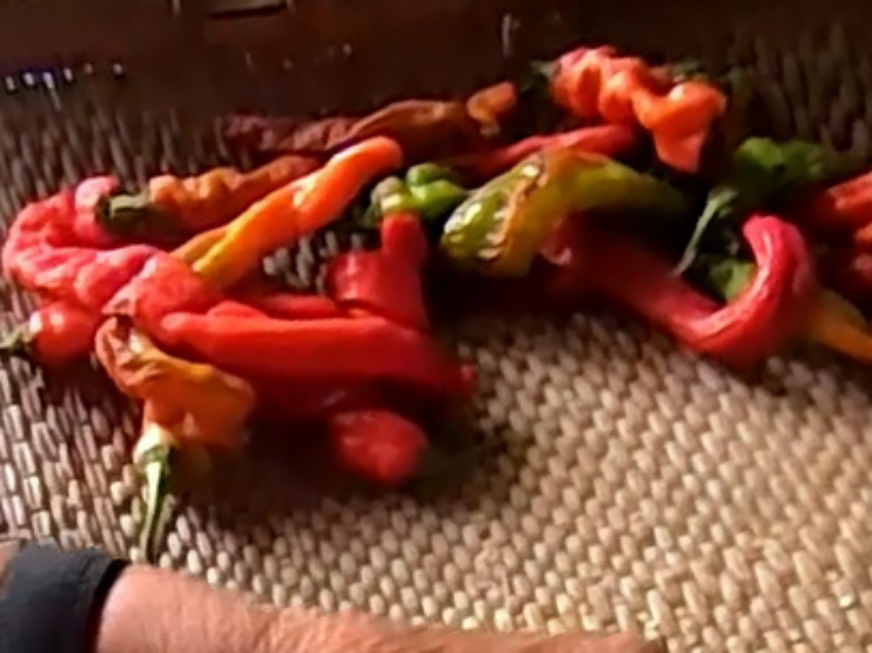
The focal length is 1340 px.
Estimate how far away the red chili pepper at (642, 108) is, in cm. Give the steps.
Opposite edges: (552, 64), (714, 132)
Actual span ≈ 6.9 cm
Span in pixels = √((714 − 552)² + (132 − 64)²) = 176 px
Distance from the camera = focal length × actual span ÷ span in pixels = 1340 × 6.9 ÷ 176 = 52.5 cm
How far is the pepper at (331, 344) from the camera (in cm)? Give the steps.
Opposite edges: (152, 334), (458, 360)
Actual span ≈ 10.8 cm
Span in pixels = √((458 − 152)² + (360 − 334)²) = 307 px
Distance from the camera = focal length × actual span ÷ span in pixels = 1340 × 10.8 ÷ 307 = 47.1 cm
